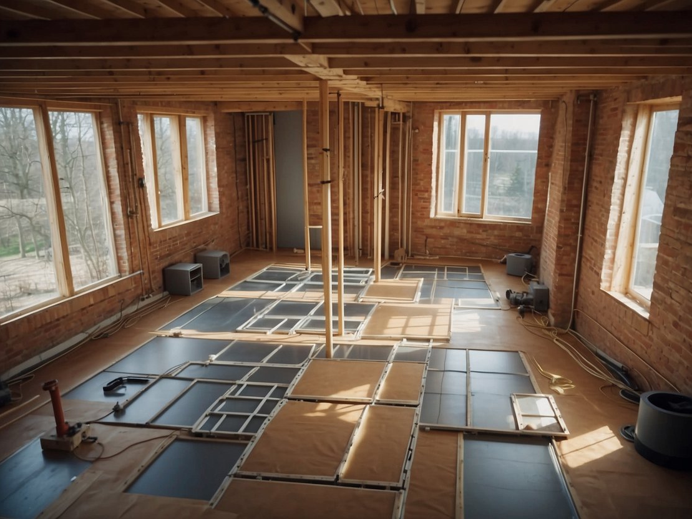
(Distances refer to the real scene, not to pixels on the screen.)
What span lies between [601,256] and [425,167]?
15.7 feet

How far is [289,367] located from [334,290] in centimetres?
266

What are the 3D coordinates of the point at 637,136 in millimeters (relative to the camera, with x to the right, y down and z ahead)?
(3151, -1332, 5504)

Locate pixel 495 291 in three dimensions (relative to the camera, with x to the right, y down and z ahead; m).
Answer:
(2.40, 0.52, 8.21)

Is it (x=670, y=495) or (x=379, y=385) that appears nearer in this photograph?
(x=670, y=495)

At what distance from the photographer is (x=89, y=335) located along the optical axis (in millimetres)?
6528

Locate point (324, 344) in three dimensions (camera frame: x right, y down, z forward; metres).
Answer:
(-0.27, 1.04, 6.21)

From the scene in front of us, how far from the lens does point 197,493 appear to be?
3639 millimetres

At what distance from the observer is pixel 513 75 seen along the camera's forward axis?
4.51m

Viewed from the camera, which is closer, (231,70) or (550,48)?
(550,48)

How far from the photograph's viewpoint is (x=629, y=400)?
4790 millimetres

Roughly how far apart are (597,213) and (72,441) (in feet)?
19.6

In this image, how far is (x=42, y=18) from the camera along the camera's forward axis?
3.19 metres

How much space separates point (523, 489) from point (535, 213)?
22.6ft

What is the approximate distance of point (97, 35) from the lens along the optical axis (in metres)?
3.13

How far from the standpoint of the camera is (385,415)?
4.56 metres

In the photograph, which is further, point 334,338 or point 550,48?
point 334,338

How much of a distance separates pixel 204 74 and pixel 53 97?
2.45 metres

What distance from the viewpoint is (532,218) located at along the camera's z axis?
31.6 feet

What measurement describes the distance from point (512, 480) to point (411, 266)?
631cm

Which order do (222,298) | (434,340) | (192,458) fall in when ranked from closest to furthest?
(192,458), (434,340), (222,298)

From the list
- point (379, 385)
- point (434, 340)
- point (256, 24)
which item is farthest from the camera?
point (434, 340)

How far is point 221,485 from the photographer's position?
3.68m
